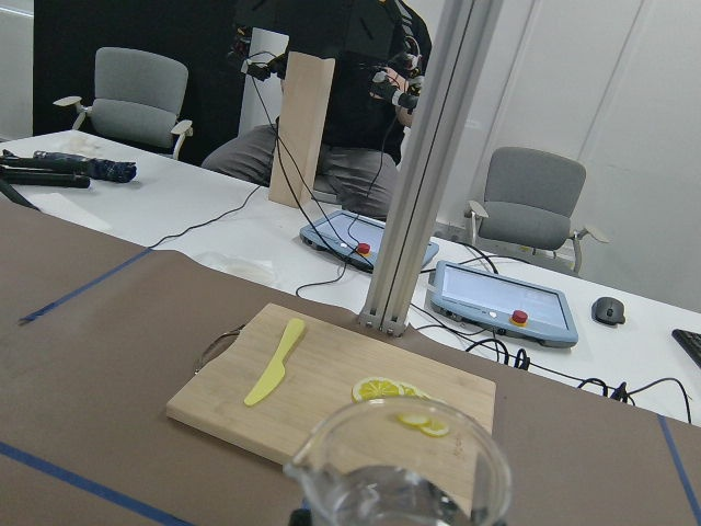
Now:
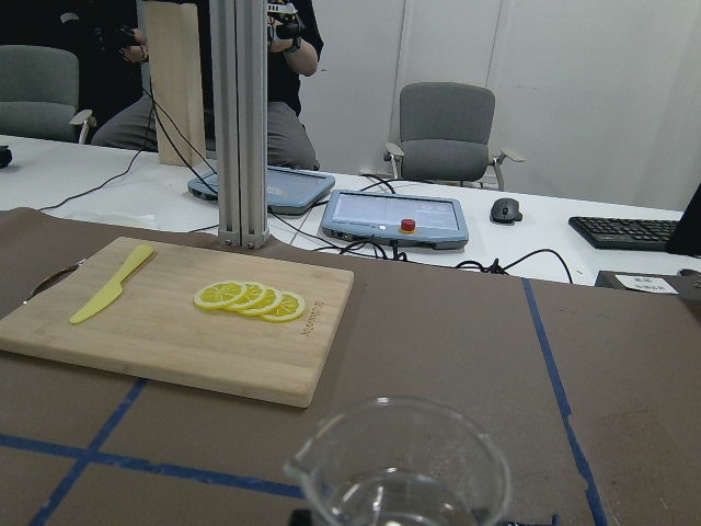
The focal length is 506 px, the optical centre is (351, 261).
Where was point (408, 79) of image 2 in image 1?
[501, 140]
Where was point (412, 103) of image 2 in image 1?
[502, 166]
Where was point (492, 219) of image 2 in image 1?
[594, 318]
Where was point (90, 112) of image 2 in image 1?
[190, 123]
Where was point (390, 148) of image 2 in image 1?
[474, 207]
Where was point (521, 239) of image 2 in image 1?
[626, 346]
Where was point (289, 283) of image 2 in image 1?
[437, 387]
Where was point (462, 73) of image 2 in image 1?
[556, 143]
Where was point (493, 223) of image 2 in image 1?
[595, 322]
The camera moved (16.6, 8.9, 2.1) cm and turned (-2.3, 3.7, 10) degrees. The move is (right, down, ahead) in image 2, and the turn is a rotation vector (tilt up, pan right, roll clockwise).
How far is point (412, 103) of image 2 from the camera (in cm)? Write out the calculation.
In image 1: (502, 166)
Lens distortion: small
Without the rotation = (502, 166) rotated by (2.3, -3.7, -10) degrees = (448, 125)
Disparity in x = 448 − 412 = 36 px
Pixels from centre = 448 − 351 = 97 px
Depth = (focal length × move right − pixels from centre × move ahead) / disparity = (506 × 16.6 − 97 × 2.1) / 36 = (8399.6 − 203.7) / 36 = 8195.9 / 36 = 227.7 cm
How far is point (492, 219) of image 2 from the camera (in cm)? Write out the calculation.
In image 1: (594, 318)
Lens distortion: small
Without the rotation = (594, 318) rotated by (2.3, -3.7, -10) degrees = (559, 257)
Disparity in x = 559 − 492 = 67 px
Pixels from centre = 559 − 351 = 208 px
Depth = (focal length × move right − pixels from centre × move ahead) / disparity = (506 × 16.6 − 208 × 2.1) / 67 = (8399.6 − 436.8) / 67 = 7962.8 / 67 = 118.8 cm
